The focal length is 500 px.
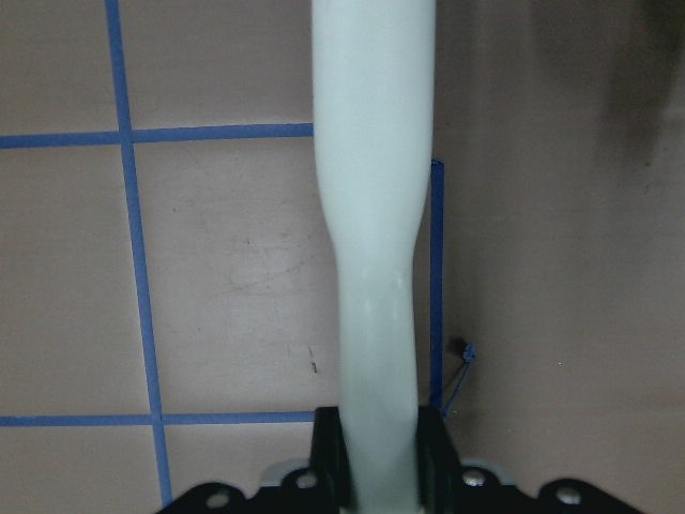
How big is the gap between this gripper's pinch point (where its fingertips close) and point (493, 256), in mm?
267

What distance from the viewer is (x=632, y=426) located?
42.4cm

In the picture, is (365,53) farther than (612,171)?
No

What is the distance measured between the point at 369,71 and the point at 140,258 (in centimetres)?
32.4

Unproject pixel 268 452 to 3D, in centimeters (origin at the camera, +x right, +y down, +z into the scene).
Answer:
(-6.8, 17.0, 43.6)

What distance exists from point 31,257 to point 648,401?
528 mm

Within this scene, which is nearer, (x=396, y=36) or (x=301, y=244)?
(x=396, y=36)

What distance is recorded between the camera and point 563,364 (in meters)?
0.414

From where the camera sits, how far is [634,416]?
0.422 meters

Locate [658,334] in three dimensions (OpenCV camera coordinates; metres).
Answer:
(0.258, 0.062, 0.407)

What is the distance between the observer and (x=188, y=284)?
16.07 inches

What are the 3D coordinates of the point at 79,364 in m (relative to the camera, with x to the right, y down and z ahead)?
(-0.227, 0.090, 0.424)

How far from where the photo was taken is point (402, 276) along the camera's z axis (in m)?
0.145

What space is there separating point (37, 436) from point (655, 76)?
58.7cm

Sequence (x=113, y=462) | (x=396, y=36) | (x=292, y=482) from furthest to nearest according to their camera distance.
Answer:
(x=113, y=462) > (x=396, y=36) > (x=292, y=482)

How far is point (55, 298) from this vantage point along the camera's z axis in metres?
0.413

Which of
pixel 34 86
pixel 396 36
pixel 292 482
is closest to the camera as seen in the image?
pixel 292 482

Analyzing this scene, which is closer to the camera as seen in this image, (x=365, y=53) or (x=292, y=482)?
(x=292, y=482)

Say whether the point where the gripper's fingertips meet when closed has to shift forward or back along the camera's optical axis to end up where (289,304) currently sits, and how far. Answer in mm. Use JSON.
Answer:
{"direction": "forward", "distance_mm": 249}

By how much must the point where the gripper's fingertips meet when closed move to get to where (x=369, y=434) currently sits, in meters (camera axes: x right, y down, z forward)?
(-0.006, -0.008, -0.020)

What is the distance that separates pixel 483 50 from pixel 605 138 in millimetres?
115

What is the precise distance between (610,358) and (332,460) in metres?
0.365

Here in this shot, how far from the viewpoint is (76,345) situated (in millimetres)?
420

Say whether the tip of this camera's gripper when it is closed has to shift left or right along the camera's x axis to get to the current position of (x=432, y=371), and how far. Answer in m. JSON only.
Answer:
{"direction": "right", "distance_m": 0.061}

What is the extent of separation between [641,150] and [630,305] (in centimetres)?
12.4

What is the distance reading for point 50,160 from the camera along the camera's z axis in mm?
391

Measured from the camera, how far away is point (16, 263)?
1.338 feet
